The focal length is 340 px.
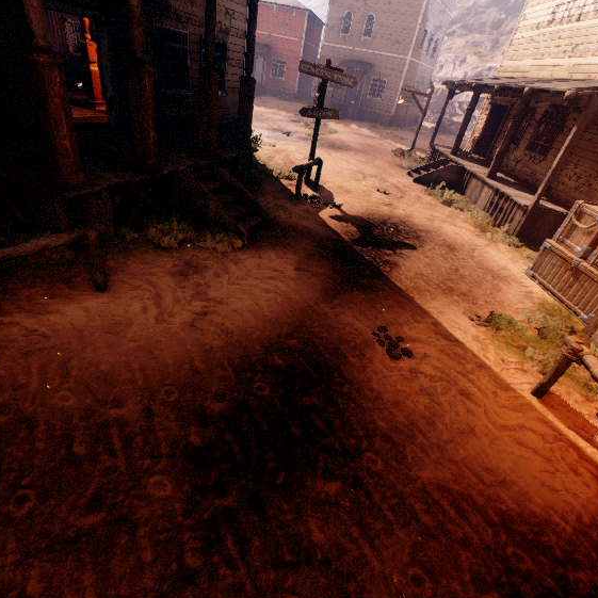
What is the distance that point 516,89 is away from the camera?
10781 mm

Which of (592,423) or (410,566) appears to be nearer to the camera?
(410,566)

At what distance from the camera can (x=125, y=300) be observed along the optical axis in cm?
480

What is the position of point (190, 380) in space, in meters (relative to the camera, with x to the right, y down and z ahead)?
(-1.24, 0.92, 3.86)

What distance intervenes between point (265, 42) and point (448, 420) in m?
37.0

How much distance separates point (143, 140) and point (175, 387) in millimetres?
4803

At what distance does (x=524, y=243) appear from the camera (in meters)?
9.78

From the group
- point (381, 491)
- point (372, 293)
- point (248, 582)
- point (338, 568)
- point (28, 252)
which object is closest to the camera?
point (248, 582)

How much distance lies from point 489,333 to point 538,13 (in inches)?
623

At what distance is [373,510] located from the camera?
303 centimetres

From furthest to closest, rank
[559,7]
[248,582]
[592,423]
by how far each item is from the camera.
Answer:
[559,7]
[592,423]
[248,582]

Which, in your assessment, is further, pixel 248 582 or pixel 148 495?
pixel 148 495

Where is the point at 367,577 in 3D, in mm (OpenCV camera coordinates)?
(523, 2138, 2609)

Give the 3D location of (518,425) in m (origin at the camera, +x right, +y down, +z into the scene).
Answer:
(2.66, 1.54, 4.15)

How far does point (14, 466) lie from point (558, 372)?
584 cm

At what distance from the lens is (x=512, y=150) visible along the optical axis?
45.6 feet

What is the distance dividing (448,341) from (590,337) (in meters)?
2.98

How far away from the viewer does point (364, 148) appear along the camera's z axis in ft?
62.6

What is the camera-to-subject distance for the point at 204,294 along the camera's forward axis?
207 inches

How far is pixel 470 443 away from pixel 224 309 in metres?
3.55

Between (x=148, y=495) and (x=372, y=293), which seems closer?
(x=148, y=495)

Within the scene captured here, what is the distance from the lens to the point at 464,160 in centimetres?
1465

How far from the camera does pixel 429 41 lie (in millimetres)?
28921
